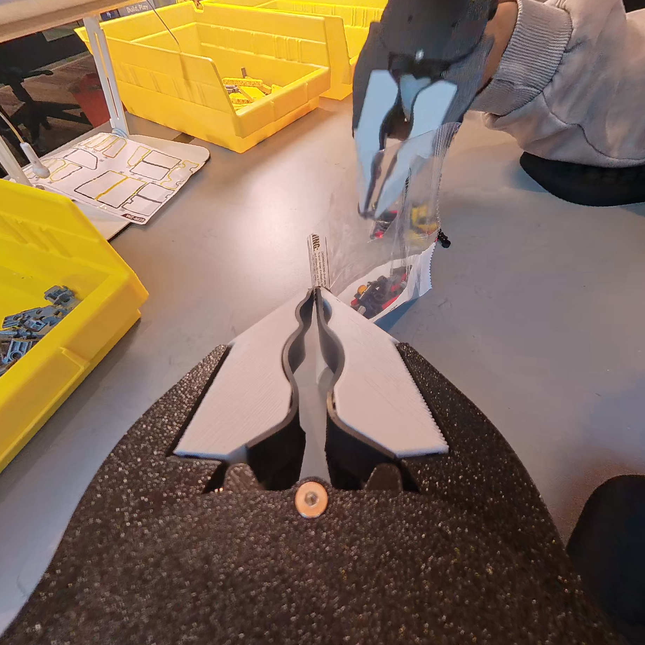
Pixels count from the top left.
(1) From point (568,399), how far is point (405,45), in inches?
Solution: 10.7 inches.
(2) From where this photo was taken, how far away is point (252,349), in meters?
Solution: 0.095 meters.
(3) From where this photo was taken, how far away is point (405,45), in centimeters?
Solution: 20.2 centimeters.
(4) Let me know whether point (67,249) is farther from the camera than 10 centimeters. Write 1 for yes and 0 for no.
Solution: 1
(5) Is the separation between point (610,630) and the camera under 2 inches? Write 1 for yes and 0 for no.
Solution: 0
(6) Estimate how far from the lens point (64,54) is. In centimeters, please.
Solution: 136.8 centimeters.
